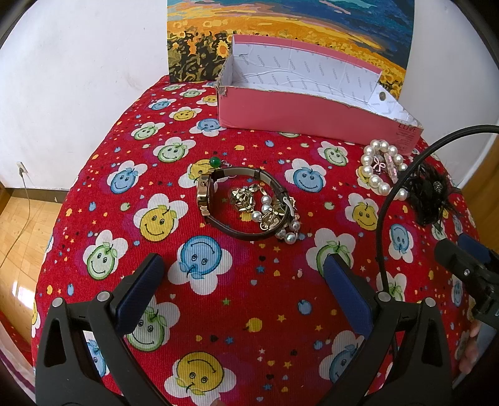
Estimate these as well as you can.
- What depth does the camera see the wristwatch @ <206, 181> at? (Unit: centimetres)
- 13.0 centimetres
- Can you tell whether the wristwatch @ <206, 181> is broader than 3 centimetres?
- yes
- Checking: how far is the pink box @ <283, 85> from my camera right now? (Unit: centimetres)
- 29.8 centimetres
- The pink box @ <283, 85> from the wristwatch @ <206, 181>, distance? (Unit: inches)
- 10.8 inches
